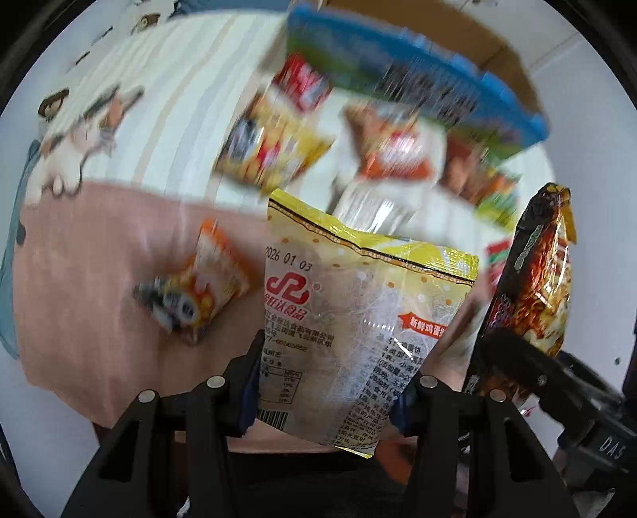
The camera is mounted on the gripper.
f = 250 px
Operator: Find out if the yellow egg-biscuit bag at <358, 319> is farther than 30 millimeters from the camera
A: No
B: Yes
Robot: B
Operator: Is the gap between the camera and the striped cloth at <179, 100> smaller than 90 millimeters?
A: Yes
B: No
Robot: B
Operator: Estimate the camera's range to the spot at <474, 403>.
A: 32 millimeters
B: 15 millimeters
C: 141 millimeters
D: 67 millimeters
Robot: D
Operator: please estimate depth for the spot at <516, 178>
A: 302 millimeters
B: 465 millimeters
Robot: A
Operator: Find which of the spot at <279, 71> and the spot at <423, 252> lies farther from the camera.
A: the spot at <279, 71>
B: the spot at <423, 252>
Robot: A
